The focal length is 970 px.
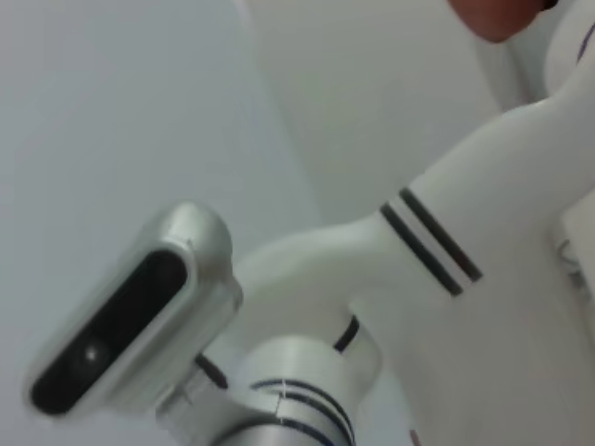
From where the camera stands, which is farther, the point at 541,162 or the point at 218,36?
the point at 218,36

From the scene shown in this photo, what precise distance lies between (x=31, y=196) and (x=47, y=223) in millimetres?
26

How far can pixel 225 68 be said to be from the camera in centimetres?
77.6

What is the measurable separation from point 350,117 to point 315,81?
0.351 feet

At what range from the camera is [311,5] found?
2.08m

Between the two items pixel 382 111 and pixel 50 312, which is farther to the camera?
pixel 382 111

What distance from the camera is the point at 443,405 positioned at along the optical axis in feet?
6.77

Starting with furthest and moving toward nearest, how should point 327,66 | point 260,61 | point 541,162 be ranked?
point 327,66, point 260,61, point 541,162

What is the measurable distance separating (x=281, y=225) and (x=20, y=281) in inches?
8.74

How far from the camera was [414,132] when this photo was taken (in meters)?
2.08

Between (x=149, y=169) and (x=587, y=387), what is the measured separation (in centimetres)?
160.0

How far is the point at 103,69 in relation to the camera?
0.78 meters

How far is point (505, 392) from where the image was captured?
210.0 cm

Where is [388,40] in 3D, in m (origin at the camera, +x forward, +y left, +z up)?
(2.085, -0.188, 0.380)

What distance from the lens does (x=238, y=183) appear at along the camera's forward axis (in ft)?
2.56

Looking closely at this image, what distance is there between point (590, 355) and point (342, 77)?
79.7cm

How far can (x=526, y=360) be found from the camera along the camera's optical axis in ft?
6.97

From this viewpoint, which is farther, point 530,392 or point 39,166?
point 530,392

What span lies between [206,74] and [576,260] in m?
1.47

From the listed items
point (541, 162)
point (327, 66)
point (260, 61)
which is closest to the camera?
point (541, 162)

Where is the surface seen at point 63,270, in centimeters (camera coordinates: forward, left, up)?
(79.1, 19.2, -3.9)

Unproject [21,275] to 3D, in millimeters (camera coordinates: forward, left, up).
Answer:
(793, 228, -43)

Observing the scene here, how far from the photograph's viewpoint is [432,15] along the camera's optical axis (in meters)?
2.09
